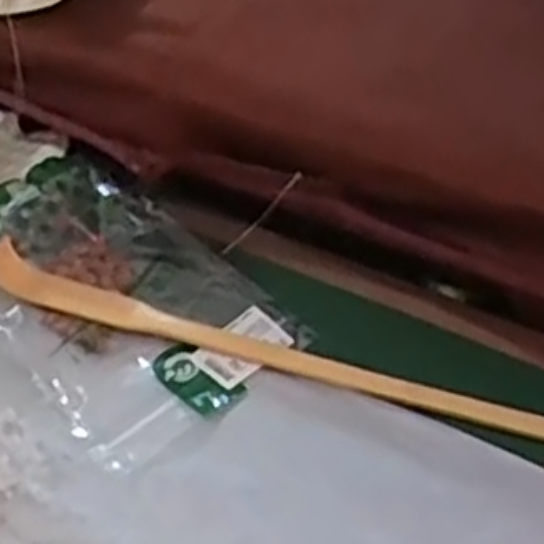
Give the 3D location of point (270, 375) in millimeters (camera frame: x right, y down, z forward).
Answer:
(-1, 66, 622)

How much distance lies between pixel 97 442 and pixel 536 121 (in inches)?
13.40

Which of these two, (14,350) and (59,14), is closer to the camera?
(14,350)

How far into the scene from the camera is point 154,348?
64.0 cm

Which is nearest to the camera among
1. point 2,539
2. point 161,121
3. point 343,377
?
point 2,539

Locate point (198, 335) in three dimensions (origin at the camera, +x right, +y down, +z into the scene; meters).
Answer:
(-0.048, 0.042, 0.642)

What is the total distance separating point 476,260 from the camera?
0.613 meters

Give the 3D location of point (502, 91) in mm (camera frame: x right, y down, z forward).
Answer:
(154, -120, 654)

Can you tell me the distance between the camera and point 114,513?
21.99 inches

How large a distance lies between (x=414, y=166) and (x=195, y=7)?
20.6 cm

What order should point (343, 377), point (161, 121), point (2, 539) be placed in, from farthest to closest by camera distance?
1. point (161, 121)
2. point (343, 377)
3. point (2, 539)

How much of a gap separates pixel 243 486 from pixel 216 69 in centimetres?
28.4

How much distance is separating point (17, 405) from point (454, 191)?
0.305 m

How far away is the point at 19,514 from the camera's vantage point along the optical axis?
0.561m

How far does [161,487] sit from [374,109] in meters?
0.282

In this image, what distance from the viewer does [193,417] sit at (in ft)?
1.984

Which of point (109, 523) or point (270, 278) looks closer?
point (109, 523)

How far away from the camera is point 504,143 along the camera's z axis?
24.11 inches

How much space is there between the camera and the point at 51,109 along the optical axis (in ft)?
2.369

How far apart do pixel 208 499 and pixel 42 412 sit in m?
0.123

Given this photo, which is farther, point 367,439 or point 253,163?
point 253,163

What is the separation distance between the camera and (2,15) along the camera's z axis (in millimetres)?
724

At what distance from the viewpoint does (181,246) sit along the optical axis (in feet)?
2.327
